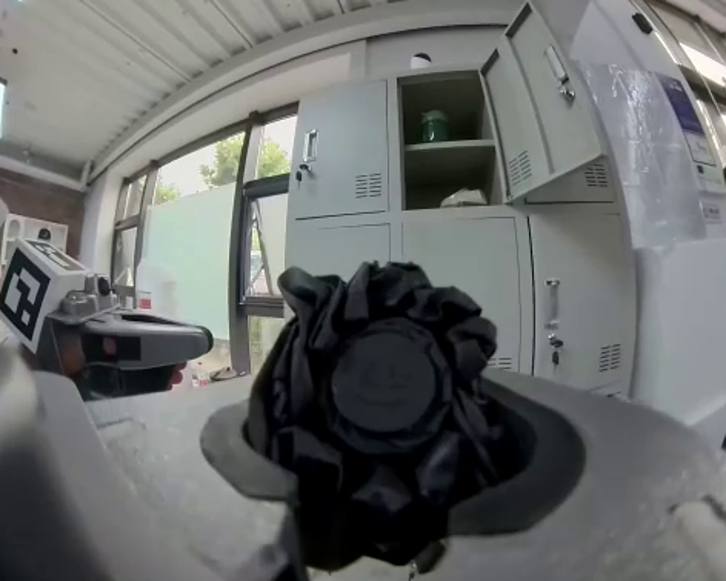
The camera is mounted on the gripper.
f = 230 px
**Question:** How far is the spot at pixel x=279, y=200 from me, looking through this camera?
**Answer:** 147.6 centimetres.

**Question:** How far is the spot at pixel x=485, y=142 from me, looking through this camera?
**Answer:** 49.3 centimetres.

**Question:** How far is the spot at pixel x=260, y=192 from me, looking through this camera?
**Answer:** 145.5 centimetres.

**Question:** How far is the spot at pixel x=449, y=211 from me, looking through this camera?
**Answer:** 48.5 centimetres.

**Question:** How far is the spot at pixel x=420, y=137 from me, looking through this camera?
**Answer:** 61.3 centimetres.

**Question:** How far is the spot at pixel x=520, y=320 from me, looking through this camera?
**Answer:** 44.9 centimetres.

